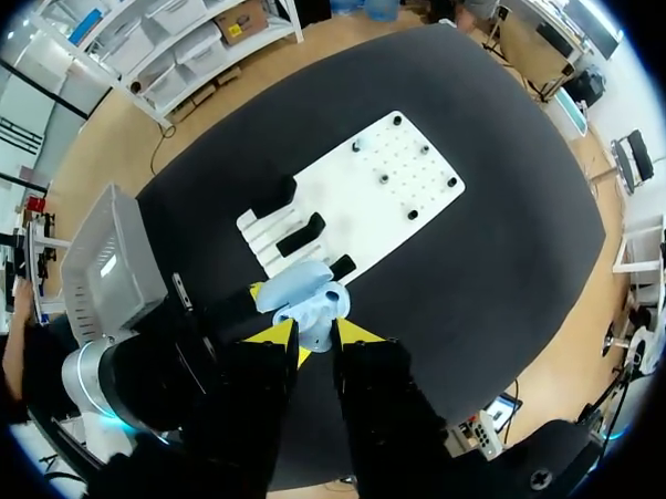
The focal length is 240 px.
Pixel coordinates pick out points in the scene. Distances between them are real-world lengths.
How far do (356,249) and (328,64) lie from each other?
338 millimetres

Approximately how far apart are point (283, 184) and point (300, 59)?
4.861 ft

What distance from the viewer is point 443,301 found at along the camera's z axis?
0.290m

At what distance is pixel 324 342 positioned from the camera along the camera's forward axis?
11.8cm

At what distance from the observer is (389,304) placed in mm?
294

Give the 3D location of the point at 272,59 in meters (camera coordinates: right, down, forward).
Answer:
(-0.403, -1.308, 1.177)

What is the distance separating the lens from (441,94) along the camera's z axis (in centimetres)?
30.8

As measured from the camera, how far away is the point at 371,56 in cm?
32.3

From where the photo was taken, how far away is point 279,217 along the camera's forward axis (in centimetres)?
30.6

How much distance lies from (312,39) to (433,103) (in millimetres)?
1554

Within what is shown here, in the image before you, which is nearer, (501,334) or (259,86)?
(501,334)

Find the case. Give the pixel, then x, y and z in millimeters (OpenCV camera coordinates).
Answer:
(303, 290), at (-16, 23, 130)

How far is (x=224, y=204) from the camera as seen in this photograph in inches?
12.69

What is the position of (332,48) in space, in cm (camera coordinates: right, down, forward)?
(1.5, -136.3, 115.3)

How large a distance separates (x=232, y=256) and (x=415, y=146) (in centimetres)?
30.8

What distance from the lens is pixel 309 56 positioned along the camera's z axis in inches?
45.69

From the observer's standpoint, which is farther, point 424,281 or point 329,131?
point 329,131
